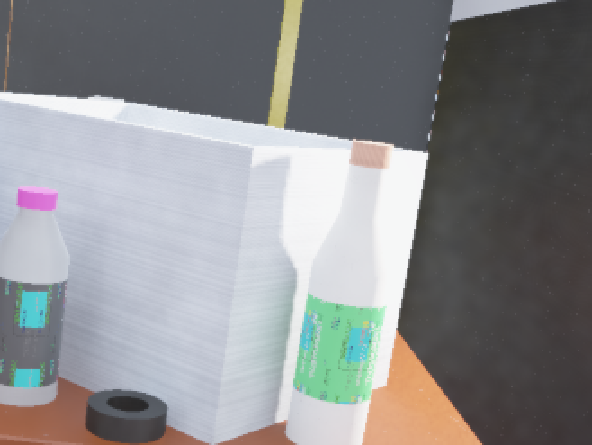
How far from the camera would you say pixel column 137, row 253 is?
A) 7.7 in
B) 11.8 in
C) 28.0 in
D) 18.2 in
C

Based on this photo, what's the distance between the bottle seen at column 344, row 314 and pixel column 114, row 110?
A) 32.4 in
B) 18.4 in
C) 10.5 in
B

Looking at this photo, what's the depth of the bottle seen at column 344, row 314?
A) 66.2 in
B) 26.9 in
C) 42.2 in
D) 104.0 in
B

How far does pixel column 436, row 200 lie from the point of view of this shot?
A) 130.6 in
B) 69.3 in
B

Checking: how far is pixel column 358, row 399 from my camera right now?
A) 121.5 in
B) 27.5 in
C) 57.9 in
B

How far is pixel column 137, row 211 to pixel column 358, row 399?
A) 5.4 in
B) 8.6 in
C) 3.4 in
B

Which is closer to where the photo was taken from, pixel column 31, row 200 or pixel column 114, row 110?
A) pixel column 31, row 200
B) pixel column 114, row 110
A

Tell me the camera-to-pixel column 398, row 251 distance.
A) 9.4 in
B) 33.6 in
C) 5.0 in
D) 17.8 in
B

